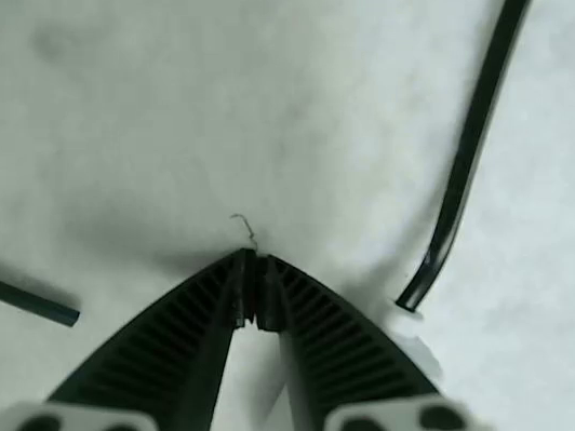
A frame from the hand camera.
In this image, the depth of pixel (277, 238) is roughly 144 mm.
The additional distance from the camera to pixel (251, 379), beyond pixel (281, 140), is 23 mm.
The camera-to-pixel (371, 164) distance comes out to 140 mm.
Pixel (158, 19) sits 120 mm from the camera.
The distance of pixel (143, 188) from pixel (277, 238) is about 41 mm.
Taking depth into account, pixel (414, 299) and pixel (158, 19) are 105 mm apart.
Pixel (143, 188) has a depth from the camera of 134 mm.
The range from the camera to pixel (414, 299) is 147 mm.
